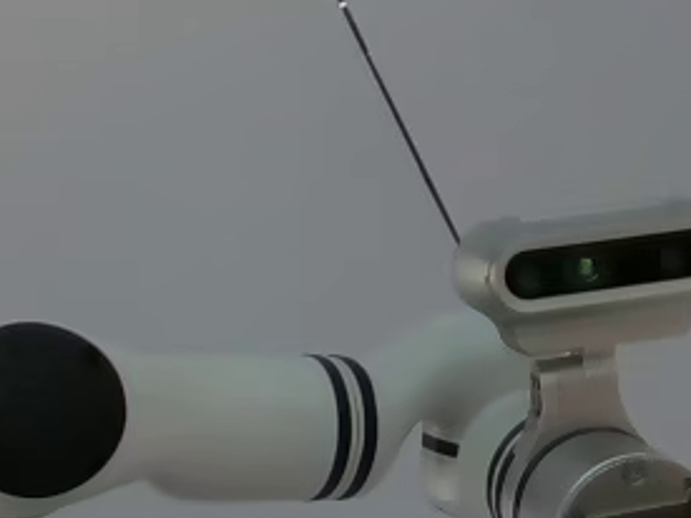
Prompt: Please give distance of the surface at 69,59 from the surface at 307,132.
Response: 142 mm or so.

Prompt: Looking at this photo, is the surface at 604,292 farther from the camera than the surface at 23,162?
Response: no

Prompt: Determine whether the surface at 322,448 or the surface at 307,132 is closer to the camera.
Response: The surface at 322,448.

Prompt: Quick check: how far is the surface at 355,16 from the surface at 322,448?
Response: Roughly 423 mm.

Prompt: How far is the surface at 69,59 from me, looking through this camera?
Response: Estimated at 902 mm.

